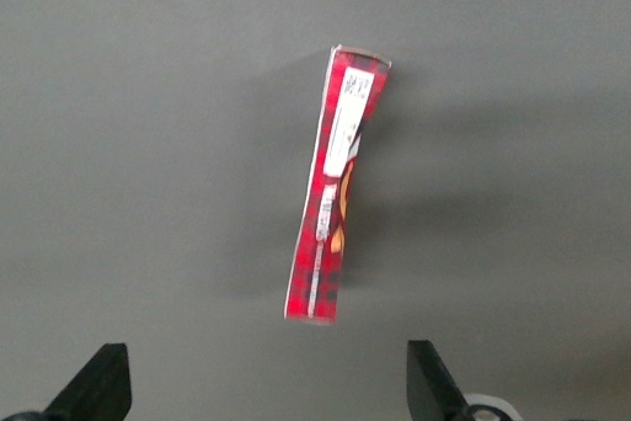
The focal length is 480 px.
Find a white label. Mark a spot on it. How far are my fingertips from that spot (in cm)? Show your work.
Where the fingertips would meet: at (264, 345), depth: about 16.3 cm
White label: at (358, 81), depth: about 31.8 cm
Forward = object depth - fingertip depth = 31.8 - 16.3 = 15.5 cm
Right of the fingertips: about 5.1 cm
Down from the fingertips: about -12.6 cm
Total distance = sqrt(forward^2 + right^2 + down^2) = sqrt(15.5^2 + 5.1^2 + (-12.6)^2) = 20.6 cm
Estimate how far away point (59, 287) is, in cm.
50.6
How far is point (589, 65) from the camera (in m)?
0.407
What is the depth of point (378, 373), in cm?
52.0
